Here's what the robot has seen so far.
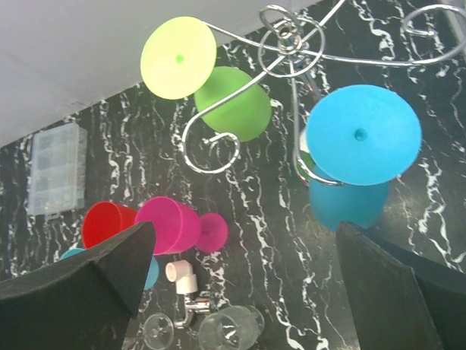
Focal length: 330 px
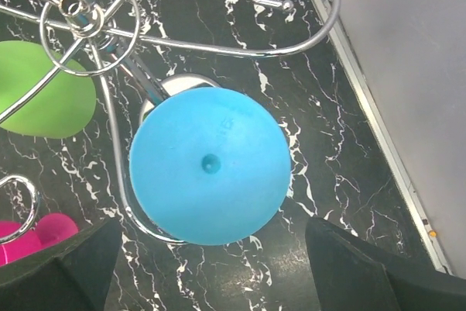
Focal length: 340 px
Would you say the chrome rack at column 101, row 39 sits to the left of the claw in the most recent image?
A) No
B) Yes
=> B)
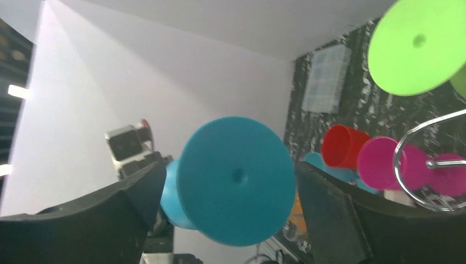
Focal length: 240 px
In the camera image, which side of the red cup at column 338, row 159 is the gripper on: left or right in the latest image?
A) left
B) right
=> A)
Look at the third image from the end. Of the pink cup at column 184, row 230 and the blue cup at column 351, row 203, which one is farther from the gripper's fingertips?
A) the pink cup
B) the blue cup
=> A)
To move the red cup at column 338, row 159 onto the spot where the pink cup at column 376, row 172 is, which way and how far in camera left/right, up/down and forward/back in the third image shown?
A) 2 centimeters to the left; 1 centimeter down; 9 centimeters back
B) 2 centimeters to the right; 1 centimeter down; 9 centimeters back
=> B)
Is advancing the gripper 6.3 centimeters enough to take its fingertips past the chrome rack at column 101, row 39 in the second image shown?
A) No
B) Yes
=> A)
